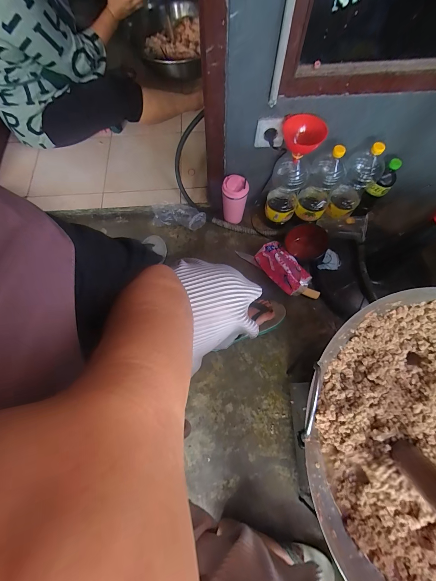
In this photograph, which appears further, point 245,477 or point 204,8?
point 245,477

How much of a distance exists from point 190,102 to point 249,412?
114.1 centimetres

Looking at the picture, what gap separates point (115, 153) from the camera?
1.072 metres

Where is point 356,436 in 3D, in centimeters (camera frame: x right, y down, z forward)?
(26.3, 27.7, 48.3)

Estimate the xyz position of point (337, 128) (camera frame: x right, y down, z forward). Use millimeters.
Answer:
(326, -440, 694)

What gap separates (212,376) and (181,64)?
3.969ft

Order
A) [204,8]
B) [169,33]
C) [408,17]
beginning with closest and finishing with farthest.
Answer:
[204,8], [408,17], [169,33]

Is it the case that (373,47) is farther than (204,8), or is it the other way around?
(373,47)

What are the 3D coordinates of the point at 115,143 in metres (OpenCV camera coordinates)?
(-0.420, -0.606, 1.049)

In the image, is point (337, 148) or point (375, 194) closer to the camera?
point (337, 148)

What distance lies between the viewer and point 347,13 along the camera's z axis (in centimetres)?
50.7

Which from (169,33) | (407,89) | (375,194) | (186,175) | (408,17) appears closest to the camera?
(408,17)

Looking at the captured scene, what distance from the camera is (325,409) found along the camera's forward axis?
497 mm

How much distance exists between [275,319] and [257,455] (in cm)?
38.0

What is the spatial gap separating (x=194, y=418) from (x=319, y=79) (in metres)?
0.931

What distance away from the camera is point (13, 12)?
2.064 feet

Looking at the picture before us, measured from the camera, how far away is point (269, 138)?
694 mm

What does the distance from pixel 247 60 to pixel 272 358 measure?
2.475ft

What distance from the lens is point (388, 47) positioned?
586mm

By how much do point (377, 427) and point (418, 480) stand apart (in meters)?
0.115

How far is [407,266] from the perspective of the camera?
2.590 feet

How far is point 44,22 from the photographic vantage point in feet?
2.225

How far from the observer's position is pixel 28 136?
930 millimetres
